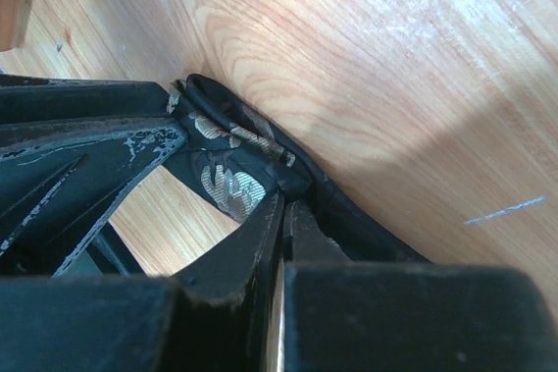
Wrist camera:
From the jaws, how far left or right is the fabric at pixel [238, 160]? Left by 1.6 centimeters.
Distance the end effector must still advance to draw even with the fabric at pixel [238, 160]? 0.8 centimeters.
